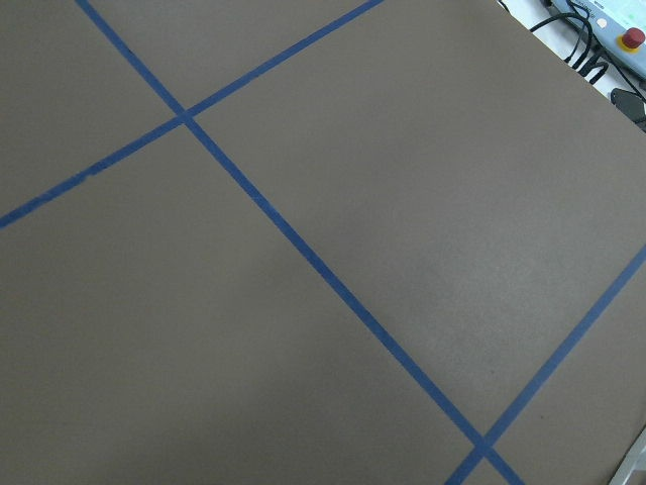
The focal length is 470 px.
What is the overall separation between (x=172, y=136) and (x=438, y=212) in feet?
0.859

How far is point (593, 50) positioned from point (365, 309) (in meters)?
0.571

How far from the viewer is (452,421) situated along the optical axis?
0.382 m

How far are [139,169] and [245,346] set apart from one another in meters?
0.185

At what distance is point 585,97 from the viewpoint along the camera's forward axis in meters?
0.538

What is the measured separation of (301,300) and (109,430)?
6.80 inches

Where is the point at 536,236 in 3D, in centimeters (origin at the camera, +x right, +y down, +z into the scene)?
(20.9, -0.4, 45.9)

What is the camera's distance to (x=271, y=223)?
41.9 centimetres

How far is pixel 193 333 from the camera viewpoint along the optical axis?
0.374m

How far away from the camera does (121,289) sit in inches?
14.86

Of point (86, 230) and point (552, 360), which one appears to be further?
point (552, 360)

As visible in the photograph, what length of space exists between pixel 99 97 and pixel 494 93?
408mm

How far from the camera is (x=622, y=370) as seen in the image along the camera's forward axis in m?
0.422

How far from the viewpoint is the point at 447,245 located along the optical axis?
440 mm

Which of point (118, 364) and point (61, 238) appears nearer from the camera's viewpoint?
point (118, 364)

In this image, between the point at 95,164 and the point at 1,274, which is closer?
the point at 1,274

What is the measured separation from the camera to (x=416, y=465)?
36.5 centimetres

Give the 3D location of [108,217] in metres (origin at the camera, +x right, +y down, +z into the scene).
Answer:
(-0.183, -0.020, 0.397)

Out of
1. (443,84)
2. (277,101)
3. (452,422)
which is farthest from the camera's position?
(443,84)

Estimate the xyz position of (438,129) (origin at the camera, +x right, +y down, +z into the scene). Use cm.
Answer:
(11.9, -11.6, 48.7)

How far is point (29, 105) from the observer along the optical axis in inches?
16.65

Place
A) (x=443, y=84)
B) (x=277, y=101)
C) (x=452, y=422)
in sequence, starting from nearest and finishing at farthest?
(x=452, y=422)
(x=277, y=101)
(x=443, y=84)

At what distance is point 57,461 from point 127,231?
17.8 cm
